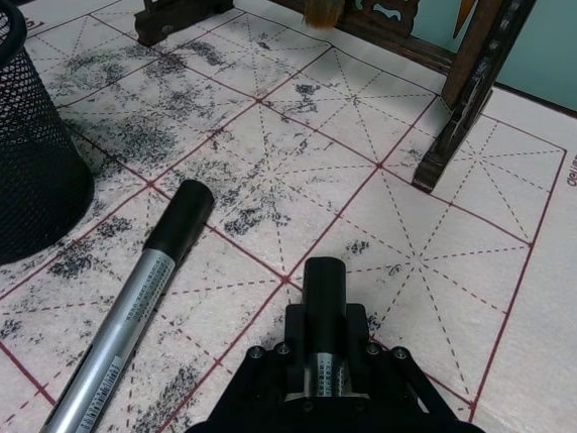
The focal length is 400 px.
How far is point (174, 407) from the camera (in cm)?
15.7
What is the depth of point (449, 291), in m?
0.197
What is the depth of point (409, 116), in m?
0.285
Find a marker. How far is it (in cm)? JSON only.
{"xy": [77, 413], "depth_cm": 14.2}
